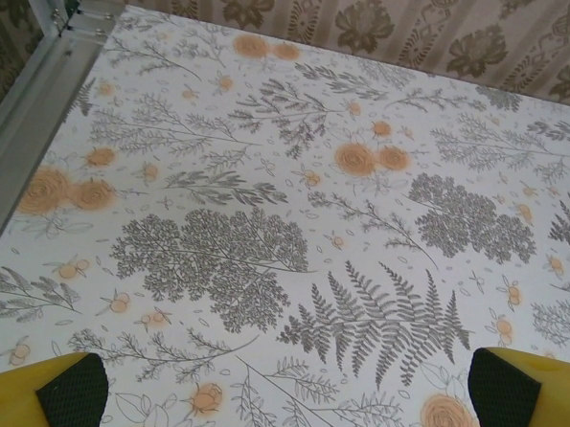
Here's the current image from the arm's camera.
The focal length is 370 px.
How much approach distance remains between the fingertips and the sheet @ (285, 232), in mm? 220
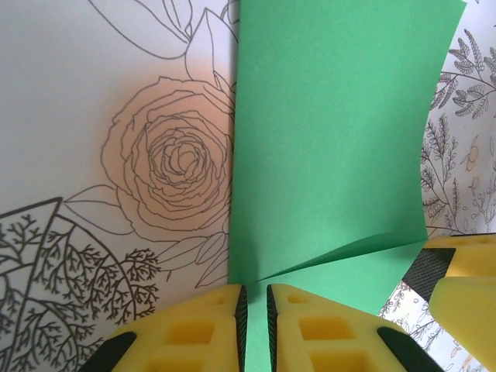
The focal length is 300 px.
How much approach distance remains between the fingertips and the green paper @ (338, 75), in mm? 32
